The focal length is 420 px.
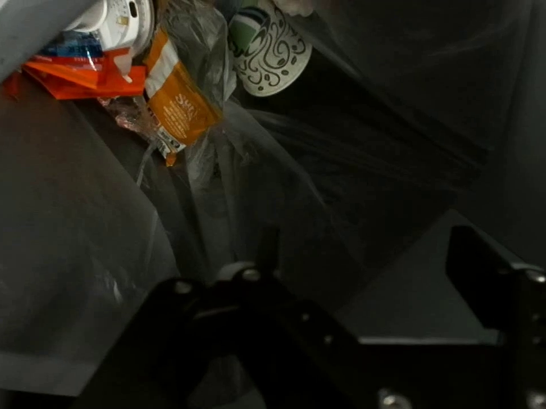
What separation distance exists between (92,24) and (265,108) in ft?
0.623

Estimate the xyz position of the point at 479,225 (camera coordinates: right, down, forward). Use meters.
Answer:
(0.258, 0.026, 0.513)

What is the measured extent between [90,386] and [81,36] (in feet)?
0.955

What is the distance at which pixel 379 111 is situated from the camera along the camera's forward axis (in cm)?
42.9

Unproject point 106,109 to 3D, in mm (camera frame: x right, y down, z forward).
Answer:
(-139, -80, 356)

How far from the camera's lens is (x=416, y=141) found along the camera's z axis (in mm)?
429

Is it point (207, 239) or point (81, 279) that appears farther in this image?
point (207, 239)

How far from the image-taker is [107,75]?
12.84 inches

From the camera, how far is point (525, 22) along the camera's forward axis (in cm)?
29.3

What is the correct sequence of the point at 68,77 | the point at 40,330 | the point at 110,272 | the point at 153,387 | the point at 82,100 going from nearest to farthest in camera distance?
the point at 153,387 < the point at 40,330 < the point at 110,272 < the point at 68,77 < the point at 82,100

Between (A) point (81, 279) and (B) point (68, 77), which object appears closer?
(A) point (81, 279)

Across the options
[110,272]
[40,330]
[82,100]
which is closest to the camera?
[40,330]

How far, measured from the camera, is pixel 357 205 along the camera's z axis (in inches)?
16.87

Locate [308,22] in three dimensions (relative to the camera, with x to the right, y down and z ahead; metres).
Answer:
(0.033, -0.168, 0.382)

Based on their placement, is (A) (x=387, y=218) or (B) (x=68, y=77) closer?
(B) (x=68, y=77)

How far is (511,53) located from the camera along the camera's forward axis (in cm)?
31.3

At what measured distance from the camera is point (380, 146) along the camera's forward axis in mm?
431

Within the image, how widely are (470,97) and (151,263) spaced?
296 millimetres

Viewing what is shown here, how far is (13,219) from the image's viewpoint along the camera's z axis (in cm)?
23.2

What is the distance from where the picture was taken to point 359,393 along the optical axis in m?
0.069

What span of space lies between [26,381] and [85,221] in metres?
0.103

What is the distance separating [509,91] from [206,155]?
0.943 ft
